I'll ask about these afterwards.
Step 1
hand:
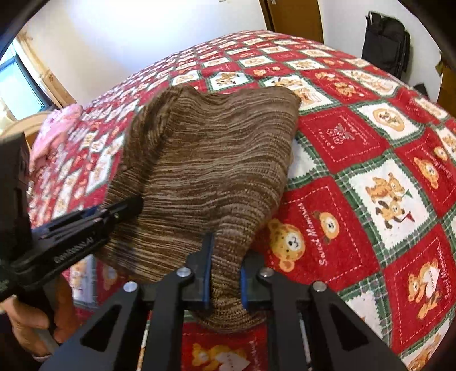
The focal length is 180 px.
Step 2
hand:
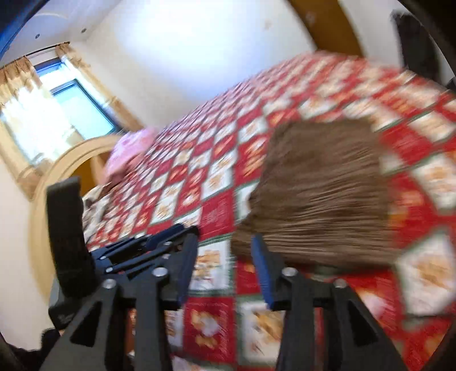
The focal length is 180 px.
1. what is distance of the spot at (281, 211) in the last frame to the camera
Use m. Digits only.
0.208
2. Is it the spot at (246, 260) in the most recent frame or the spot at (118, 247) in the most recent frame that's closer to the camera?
spot at (118, 247) in the most recent frame
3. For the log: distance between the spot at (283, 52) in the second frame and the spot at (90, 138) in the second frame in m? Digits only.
2.396
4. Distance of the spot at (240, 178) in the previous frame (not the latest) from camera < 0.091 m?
no
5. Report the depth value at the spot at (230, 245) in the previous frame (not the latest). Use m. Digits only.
0.093
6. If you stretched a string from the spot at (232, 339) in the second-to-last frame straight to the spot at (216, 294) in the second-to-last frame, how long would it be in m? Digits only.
0.060
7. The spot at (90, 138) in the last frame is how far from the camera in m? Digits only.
1.248
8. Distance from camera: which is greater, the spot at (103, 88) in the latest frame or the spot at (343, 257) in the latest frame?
spot at (103, 88) in the latest frame
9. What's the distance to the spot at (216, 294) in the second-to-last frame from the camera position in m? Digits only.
0.084
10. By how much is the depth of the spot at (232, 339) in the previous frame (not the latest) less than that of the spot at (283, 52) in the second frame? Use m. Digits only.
1.462
